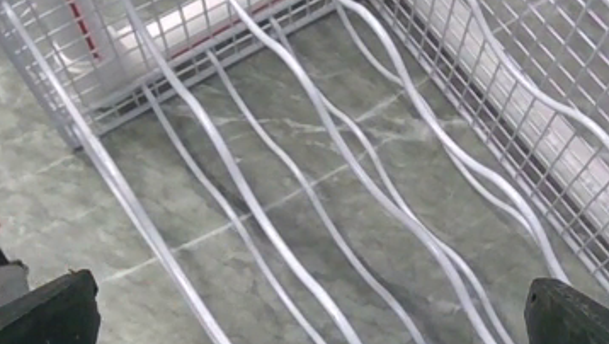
Query: Give me the range from the camera to the spot at (252, 51). (in centimetres)
Result: 43.2 centimetres.
Query: What distance separates the spot at (431, 155) from the camera in centimetres?
Result: 41.2 centimetres.
Query: Estimate how far from the lens the spot at (494, 118) is. (in centimetres)
Result: 41.8 centimetres.
Query: Could you work out the distance between the spot at (514, 167) and the spot at (356, 177) in centimetres?
Result: 8.9 centimetres.
